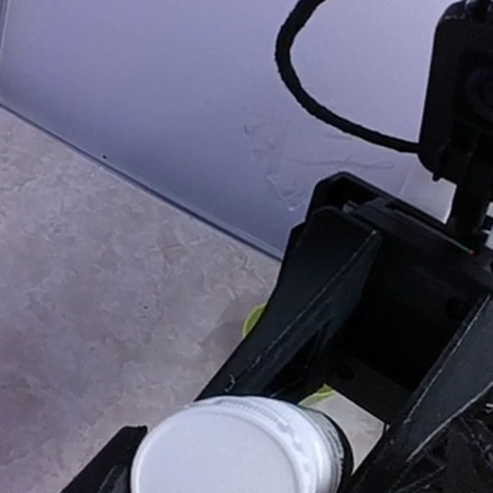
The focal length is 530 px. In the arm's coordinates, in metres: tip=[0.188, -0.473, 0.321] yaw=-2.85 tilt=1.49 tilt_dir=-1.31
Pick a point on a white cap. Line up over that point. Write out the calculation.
White cap: pixel (221, 475)
Where the gripper would land: (300, 450)
Error right in the picture: about -0.018 m
Error up in the picture: about -0.014 m
Picture right, in the arm's axes = (cos(yaw), sin(yaw)) = (cos(-2.85), sin(-2.85)) = (-0.958, -0.287)
Picture up, in the arm's axes = (-sin(yaw), cos(yaw)) = (0.287, -0.958)
Move = error right * picture right + error up * picture up = -0.018 * (-0.958, -0.287) + (-0.014) * (0.287, -0.958) = (0.013, 0.019) m
Target = tip + move = (0.188, -0.473) + (0.013, 0.019) = (0.201, -0.454) m
Distance to move = sqrt(0.013^2 + 0.019^2) = 0.023 m
Lined up to begin with (within 0.02 m)? 0.023 >= 0.02, so no
